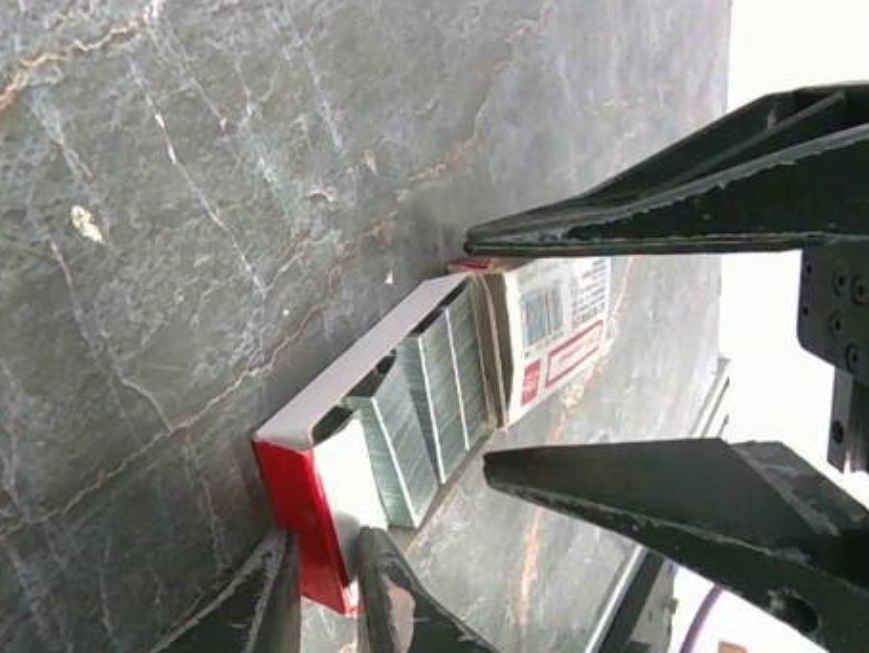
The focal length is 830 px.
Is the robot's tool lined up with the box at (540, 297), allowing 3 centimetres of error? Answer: No.
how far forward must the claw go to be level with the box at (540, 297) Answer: 7.3 centimetres.
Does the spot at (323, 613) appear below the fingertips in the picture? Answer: Yes.
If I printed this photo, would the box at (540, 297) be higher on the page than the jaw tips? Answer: Yes.
